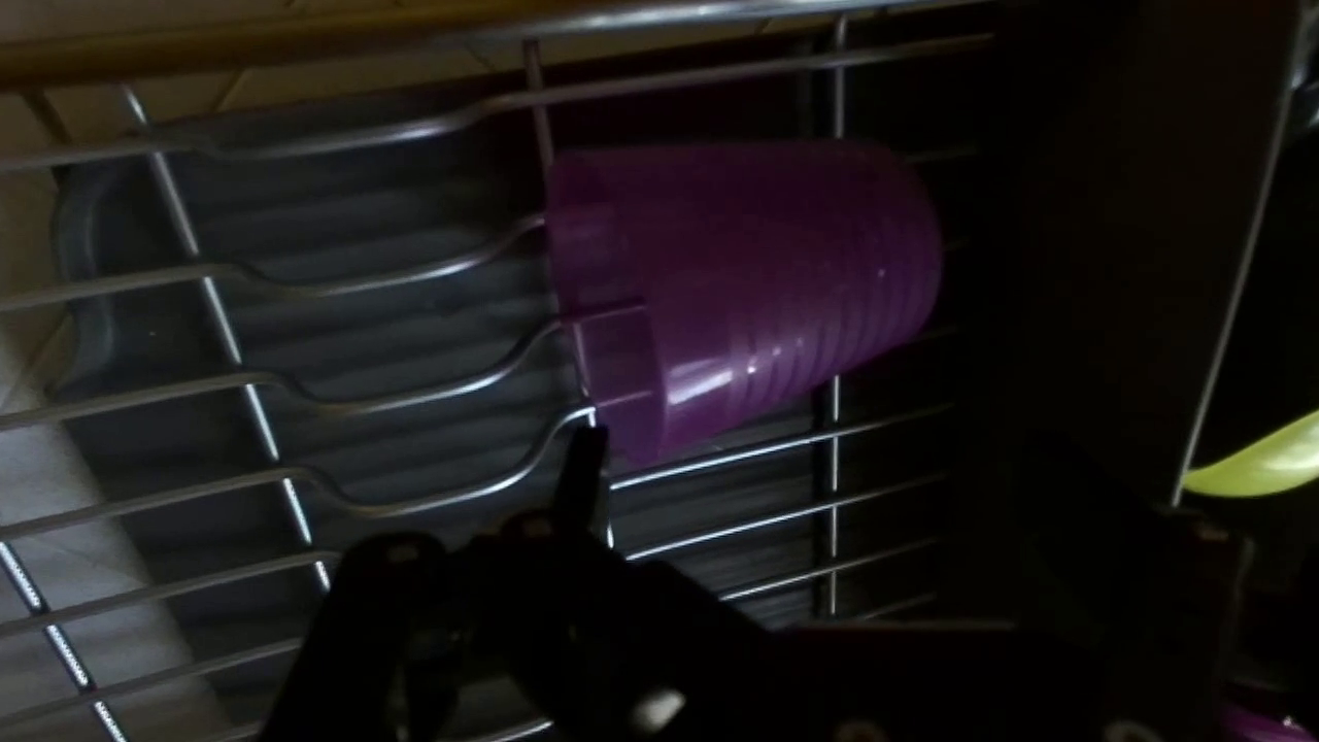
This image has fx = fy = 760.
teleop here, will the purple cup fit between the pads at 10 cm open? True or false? true
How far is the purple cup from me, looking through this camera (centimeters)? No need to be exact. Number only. 16
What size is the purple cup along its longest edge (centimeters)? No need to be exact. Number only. 10
